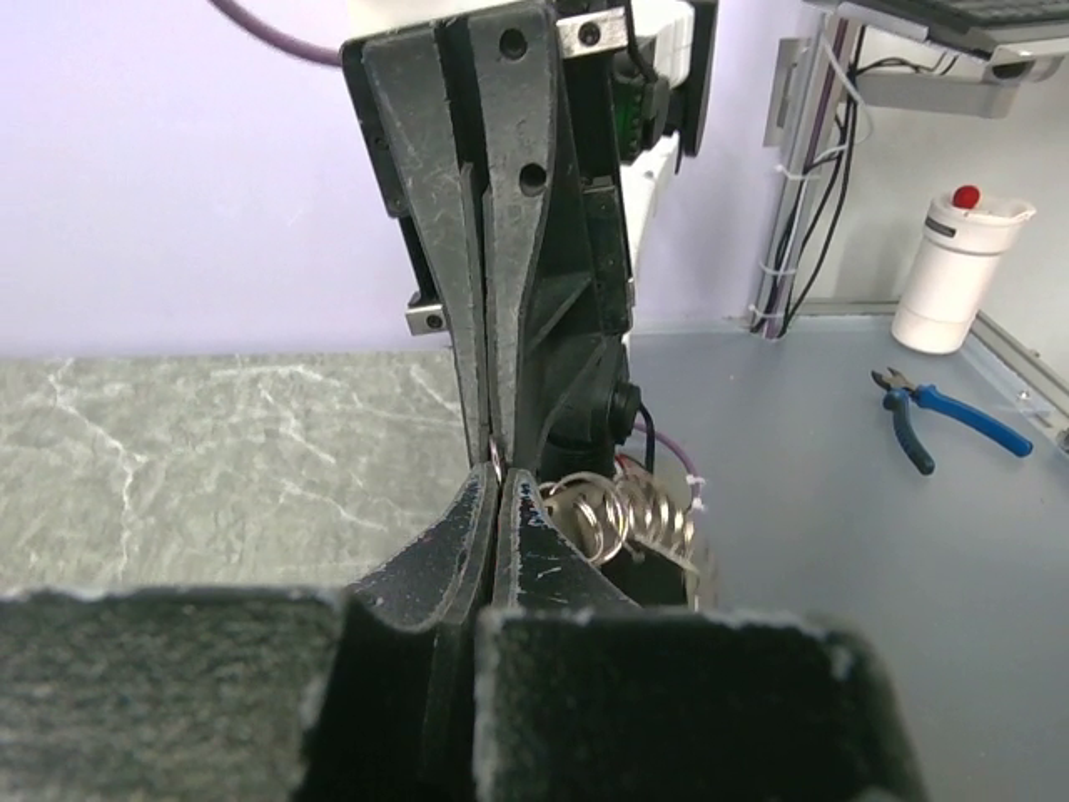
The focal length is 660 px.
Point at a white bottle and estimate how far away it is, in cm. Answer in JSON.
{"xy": [971, 229], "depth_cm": 65.0}
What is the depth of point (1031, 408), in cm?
65.6
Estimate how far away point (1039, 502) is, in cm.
54.9
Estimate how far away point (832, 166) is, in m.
0.670
